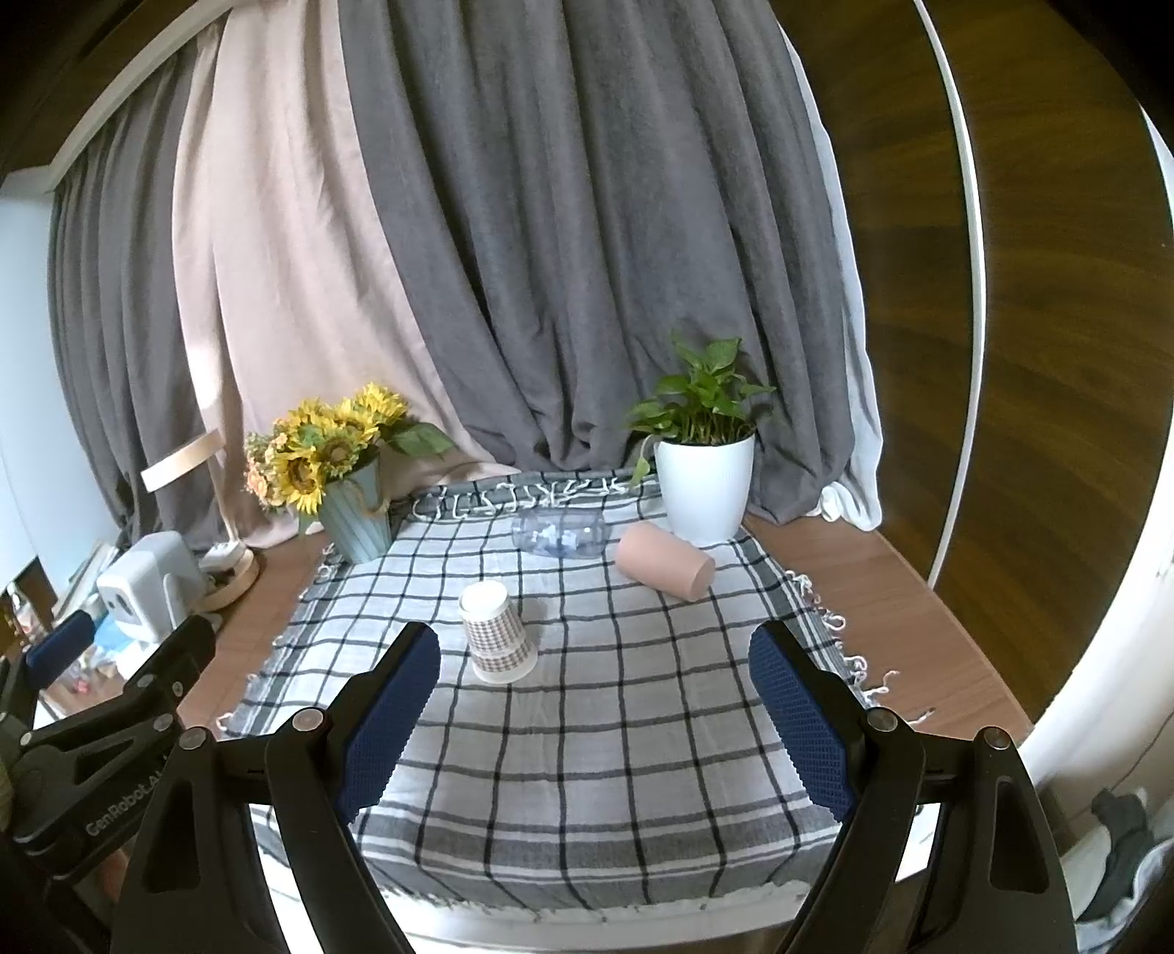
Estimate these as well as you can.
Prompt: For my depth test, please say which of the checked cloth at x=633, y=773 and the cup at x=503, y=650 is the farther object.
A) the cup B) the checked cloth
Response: A)

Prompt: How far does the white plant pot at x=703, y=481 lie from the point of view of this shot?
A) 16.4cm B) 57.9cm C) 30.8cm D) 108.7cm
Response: B)

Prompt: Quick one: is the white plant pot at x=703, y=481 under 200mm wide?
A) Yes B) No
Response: A)

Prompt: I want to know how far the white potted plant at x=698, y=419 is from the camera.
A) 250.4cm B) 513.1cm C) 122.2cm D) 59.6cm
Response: D)

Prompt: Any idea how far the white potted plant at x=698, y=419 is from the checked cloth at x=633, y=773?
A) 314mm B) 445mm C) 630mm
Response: B)

